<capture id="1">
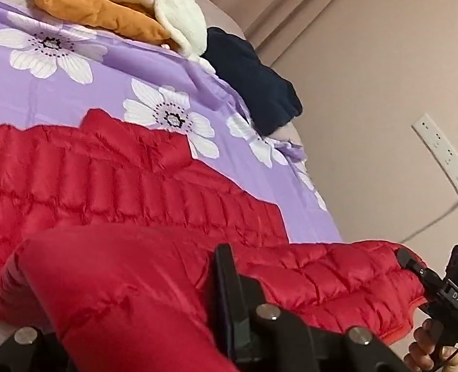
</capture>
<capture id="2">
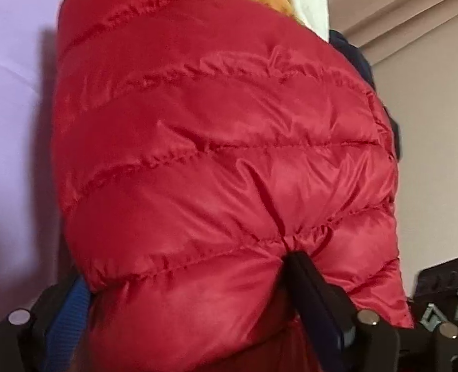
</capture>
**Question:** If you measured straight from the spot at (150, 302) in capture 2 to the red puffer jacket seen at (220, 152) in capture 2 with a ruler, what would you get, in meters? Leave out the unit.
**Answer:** 0.052

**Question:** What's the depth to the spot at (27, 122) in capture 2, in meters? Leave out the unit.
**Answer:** 0.149

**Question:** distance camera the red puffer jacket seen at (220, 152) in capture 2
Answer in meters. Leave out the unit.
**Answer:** 0.098

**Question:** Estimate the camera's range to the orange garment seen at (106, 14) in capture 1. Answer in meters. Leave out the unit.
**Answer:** 0.488

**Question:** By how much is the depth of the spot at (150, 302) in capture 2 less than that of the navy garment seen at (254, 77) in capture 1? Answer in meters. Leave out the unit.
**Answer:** 0.676

